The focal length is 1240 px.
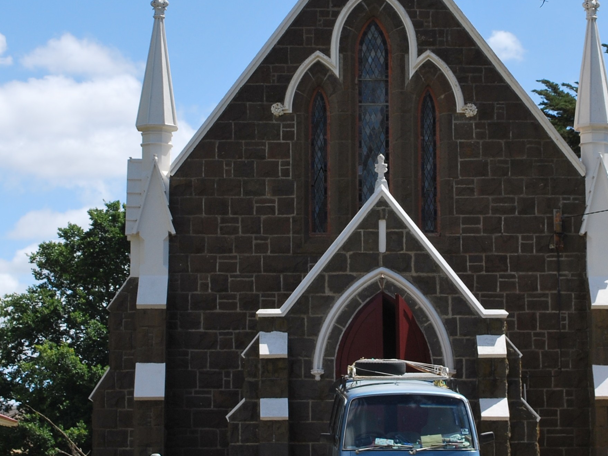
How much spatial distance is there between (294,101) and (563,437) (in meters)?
7.18

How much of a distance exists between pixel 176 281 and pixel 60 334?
33.5m

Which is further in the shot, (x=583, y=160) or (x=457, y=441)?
(x=583, y=160)

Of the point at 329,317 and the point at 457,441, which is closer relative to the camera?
the point at 457,441

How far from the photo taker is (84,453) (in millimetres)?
50339

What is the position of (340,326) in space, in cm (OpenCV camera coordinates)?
(54, 146, 1846)

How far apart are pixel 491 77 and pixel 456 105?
798 millimetres

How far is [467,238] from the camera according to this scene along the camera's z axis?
68.0 ft

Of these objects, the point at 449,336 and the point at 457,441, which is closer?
the point at 457,441

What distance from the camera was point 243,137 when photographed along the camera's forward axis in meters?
21.1

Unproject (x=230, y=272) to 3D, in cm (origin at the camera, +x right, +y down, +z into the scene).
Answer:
(-120, 73, 2071)

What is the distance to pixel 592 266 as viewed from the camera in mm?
20201

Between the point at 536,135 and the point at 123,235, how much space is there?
28.2 metres

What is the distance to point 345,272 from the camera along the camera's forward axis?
1861 cm

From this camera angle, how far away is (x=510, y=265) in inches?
812

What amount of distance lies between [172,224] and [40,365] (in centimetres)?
3058

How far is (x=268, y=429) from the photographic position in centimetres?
1790

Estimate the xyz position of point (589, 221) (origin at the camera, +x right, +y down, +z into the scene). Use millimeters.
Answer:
(4741, -102, 20391)

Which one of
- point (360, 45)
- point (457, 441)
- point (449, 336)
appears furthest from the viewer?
point (360, 45)

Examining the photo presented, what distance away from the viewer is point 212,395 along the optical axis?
2037cm

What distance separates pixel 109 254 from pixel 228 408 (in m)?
33.3

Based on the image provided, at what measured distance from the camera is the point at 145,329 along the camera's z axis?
20.2 meters

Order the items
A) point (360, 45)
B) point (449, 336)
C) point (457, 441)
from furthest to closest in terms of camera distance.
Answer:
point (360, 45) → point (449, 336) → point (457, 441)
